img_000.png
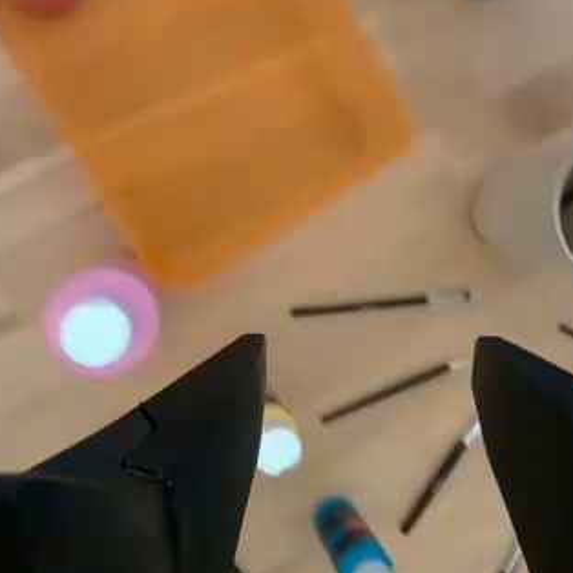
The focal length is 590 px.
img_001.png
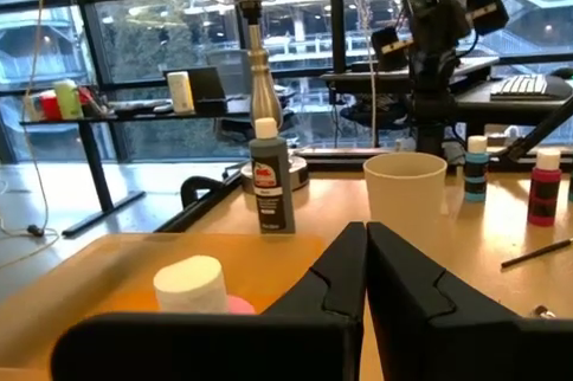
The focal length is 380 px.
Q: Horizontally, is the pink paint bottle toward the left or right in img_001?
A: Right.
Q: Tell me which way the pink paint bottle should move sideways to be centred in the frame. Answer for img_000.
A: Right.
